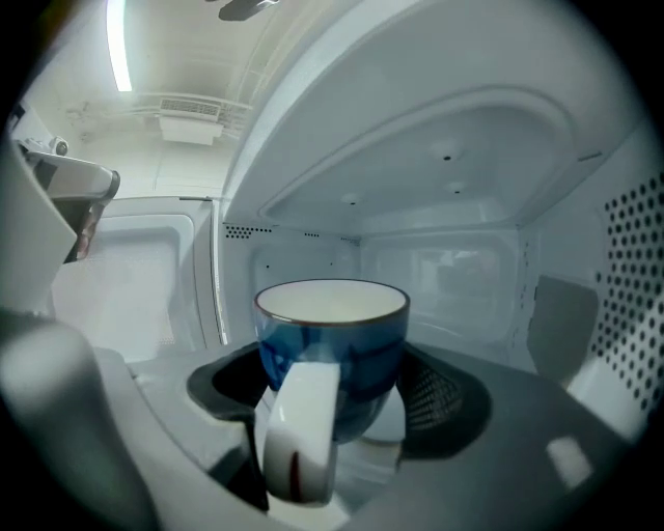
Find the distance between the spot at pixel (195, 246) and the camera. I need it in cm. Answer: 16.0 cm
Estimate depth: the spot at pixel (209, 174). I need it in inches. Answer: 83.2 in
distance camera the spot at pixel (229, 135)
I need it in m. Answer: 1.820 m
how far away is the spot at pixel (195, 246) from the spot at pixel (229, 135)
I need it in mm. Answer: 3021 mm
